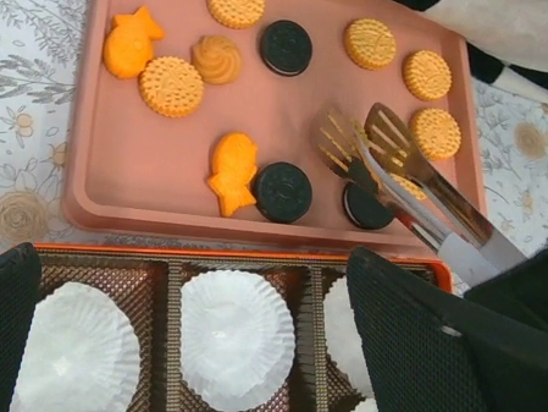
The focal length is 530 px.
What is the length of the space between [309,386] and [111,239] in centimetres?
17.3

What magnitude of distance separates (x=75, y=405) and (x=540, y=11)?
44.8 cm

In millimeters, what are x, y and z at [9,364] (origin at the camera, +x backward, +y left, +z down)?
(-118, 63, 38)

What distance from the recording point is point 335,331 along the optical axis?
42.0cm

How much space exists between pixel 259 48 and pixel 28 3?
0.186 metres

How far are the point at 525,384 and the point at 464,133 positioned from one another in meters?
0.451

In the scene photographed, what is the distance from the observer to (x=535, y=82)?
0.549 meters

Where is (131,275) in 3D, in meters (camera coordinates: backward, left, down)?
(-0.360, 0.101, 0.049)

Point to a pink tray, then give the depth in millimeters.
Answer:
[170, 154], 383 millimeters

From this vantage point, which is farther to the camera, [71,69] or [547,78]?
[547,78]

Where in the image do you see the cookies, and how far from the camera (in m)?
(236,0), 0.422 m

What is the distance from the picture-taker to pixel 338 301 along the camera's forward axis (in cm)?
42.4

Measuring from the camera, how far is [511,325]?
0.324 ft

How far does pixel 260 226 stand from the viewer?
380 mm

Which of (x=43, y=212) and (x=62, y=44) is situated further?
(x=62, y=44)

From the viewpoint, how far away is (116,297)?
1.160 feet

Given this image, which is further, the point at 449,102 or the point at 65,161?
the point at 449,102

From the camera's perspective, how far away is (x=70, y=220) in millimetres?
356

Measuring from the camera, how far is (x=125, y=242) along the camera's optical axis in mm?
371
